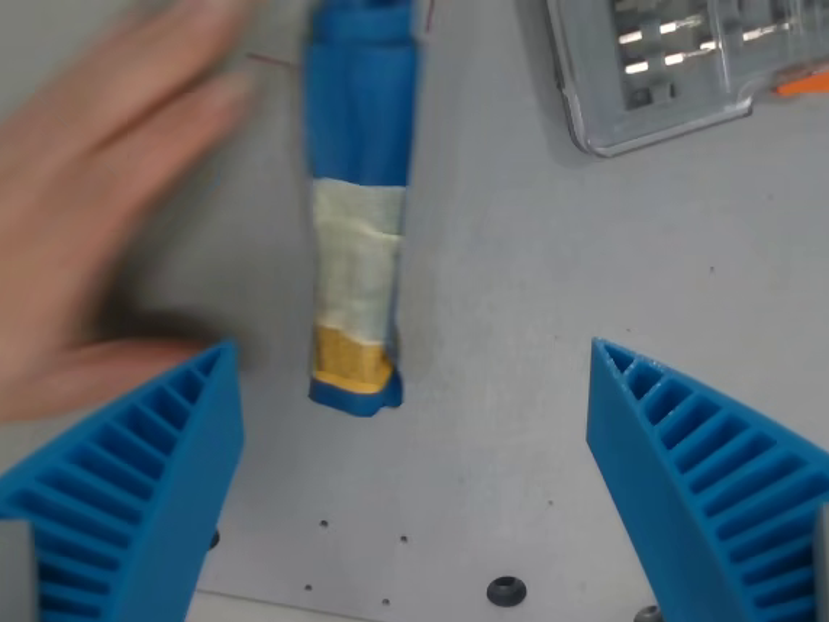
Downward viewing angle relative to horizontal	68°
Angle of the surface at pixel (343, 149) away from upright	65°
